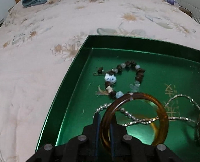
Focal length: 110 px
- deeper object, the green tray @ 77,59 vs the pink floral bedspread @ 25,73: the pink floral bedspread
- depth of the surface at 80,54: 18.2 cm
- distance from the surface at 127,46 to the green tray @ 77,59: 10.2 cm
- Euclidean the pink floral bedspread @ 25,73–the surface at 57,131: 15.7 cm
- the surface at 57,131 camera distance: 12.4 cm
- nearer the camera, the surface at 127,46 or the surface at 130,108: the surface at 130,108
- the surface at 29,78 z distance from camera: 19.2 cm
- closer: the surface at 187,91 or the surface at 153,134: the surface at 153,134
